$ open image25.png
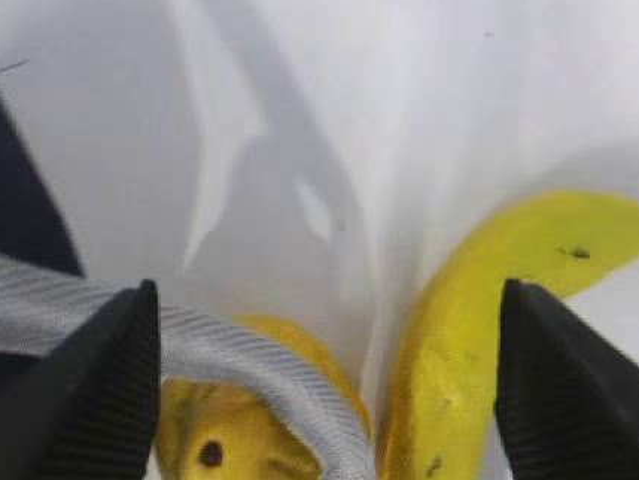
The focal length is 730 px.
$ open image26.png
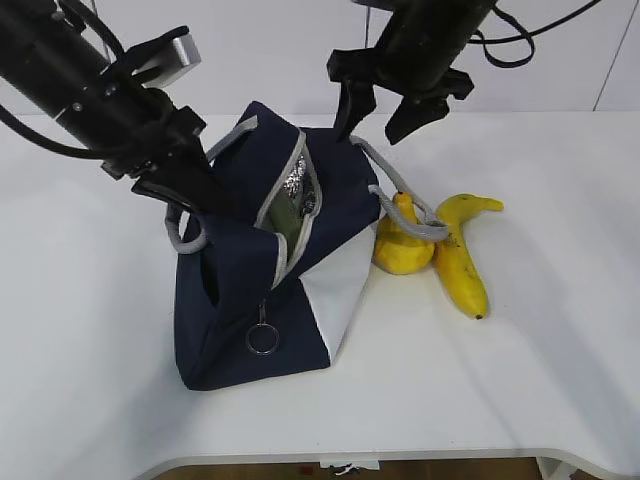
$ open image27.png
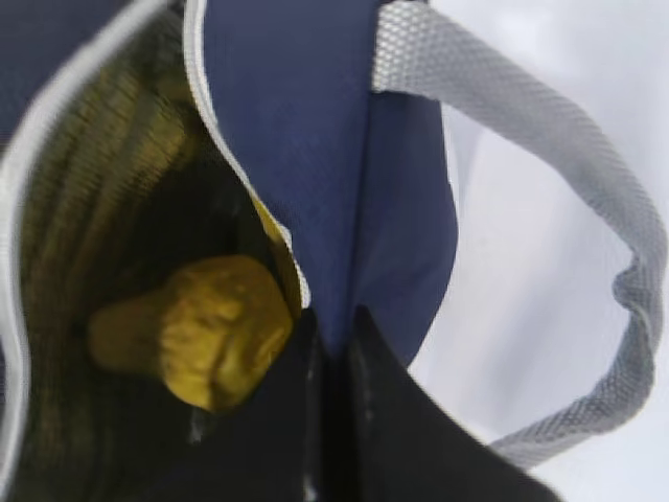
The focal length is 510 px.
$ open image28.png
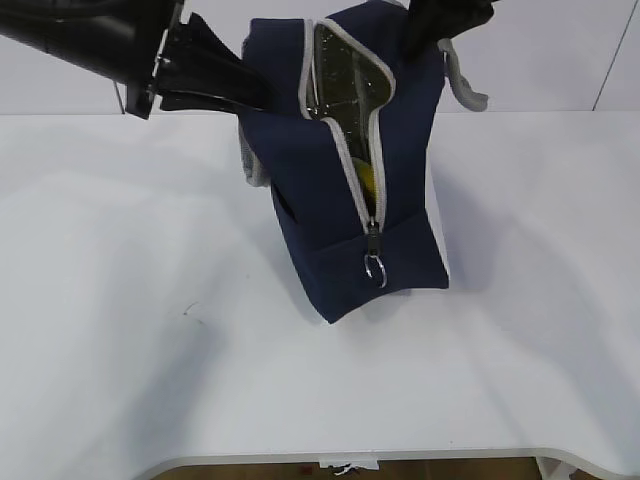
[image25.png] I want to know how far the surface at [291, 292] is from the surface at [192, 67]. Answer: My estimate is 10.2 centimetres.
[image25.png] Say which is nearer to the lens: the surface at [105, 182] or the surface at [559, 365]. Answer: Looks like the surface at [559, 365].
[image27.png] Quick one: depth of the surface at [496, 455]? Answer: Roughly 6.6 centimetres from the viewpoint.
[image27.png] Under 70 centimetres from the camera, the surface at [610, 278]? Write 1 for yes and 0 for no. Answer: 1
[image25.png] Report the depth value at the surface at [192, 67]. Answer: I'd say 30.0 centimetres.
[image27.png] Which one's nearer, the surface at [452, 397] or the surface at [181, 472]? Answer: The surface at [181, 472] is closer to the camera.
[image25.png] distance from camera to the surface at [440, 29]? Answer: Its depth is about 26.8 centimetres.
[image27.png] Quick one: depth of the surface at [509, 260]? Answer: I'd say 36.7 centimetres.
